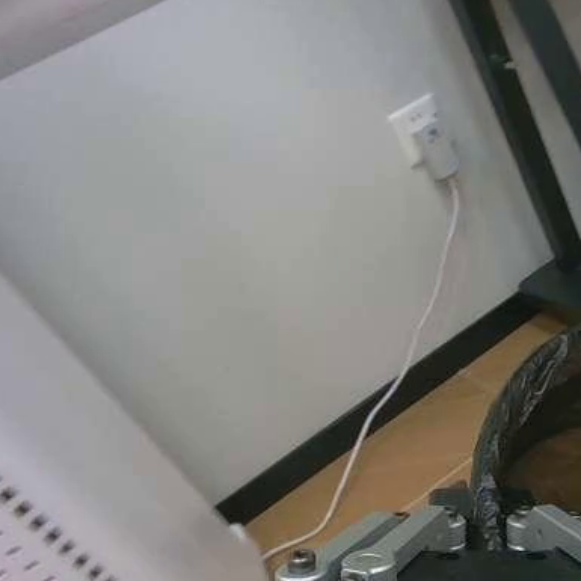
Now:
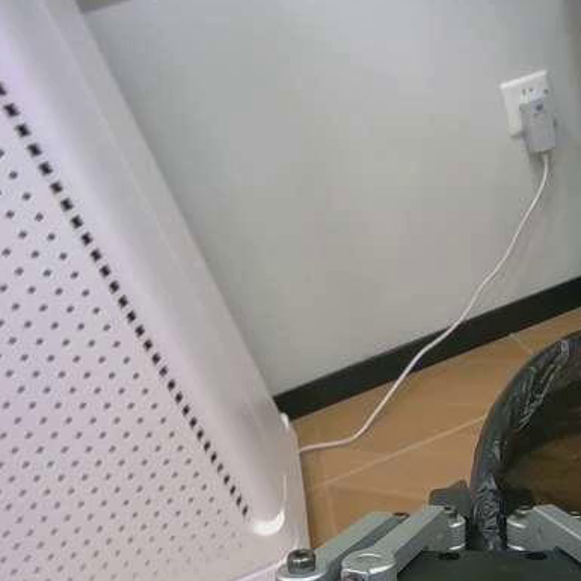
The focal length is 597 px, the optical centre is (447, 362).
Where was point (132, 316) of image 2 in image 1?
[7, 492]
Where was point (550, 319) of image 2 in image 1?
[496, 344]
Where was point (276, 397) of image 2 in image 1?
[221, 505]
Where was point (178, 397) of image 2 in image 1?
[94, 570]
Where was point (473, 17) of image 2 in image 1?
[341, 53]
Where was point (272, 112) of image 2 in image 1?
[145, 198]
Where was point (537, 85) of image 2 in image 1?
[426, 110]
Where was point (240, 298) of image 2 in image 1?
[158, 406]
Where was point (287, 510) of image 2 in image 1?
out of view
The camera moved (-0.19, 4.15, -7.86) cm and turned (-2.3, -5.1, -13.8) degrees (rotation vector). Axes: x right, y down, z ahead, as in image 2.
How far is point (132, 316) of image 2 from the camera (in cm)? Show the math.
In image 1: (7, 492)
Lens distortion: small
Corrected for the turn = (7, 492) rotated by (2.3, 5.1, 13.8) degrees = (71, 365)
Shift in x = 71 - 132 = -61 px
Pixels from centre = 71 - 447 = -376 px
Depth = (focal length · move right - pixels from centre · move ahead) / shift = (597 · (-0.19) - (-376) · (-7.86)) / (-61) = (-113.43 - 2955.36) / (-61) = -3068.79 / (-61) = 50.3 cm
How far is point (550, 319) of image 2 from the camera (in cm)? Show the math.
In image 1: (496, 344)
Lens distortion: small
Corrected for the turn = (496, 344) rotated by (2.3, 5.1, 13.8) degrees = (555, 339)
Shift in y = 339 - 319 = 20 px
Pixels from centre = 339 - 362 = -23 px
Depth = (focal length · move down - pixels from centre · move ahead) / shift = (597 · 4.15 - (-23) · (-7.86)) / 20 = (2477.55 - 180.78) / 20 = 2296.77 / 20 = 114.8 cm
